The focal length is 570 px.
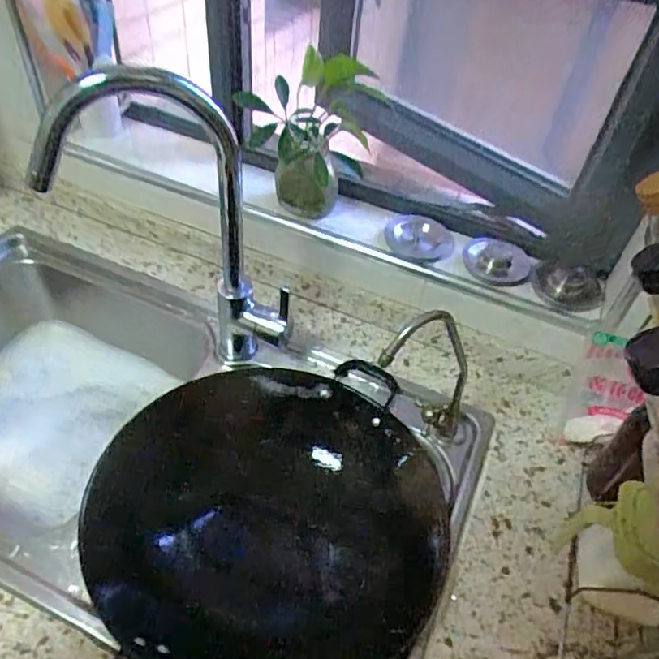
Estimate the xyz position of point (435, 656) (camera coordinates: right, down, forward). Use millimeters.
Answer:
(93, 287, 500)

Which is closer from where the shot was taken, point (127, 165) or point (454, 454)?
point (454, 454)

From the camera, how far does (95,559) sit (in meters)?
0.498

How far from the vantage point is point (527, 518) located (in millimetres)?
601

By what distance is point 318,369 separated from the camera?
71.0 cm

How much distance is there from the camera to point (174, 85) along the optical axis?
0.482m

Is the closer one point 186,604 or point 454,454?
point 186,604

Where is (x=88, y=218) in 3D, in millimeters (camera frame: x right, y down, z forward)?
(-371, -171, 876)

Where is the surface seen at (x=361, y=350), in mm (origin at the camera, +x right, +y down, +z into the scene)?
(41, 27, 734)

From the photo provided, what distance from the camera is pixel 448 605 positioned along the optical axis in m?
0.529

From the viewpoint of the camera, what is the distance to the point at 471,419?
0.679 meters

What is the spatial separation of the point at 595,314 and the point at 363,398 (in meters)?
0.290

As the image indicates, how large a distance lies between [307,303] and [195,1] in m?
0.543

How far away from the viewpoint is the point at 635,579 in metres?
0.462

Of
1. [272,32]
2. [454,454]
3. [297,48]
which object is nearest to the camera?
[454,454]

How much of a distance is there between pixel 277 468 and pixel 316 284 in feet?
0.906

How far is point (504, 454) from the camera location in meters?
0.652

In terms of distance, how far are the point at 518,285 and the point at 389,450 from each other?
257mm

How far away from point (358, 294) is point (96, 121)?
467 millimetres

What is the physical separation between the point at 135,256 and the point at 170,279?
0.088 m

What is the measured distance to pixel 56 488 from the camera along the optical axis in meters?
0.731

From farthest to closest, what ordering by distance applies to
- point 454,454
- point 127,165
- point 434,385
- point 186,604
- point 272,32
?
1. point 272,32
2. point 127,165
3. point 434,385
4. point 454,454
5. point 186,604

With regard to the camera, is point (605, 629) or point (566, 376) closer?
point (605, 629)
